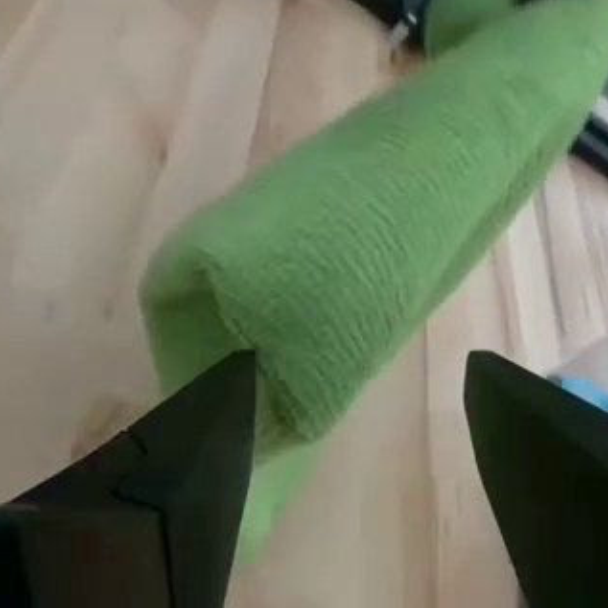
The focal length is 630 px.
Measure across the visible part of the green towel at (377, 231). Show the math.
Real size: about 4.1 cm
Edges: (282, 157), (452, 289)
Size in pixels = sqrt((452 - 282)^2 + (289 - 157)^2) = 215 px
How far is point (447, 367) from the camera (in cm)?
38.5
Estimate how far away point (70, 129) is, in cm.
30.7
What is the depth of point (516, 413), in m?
0.09
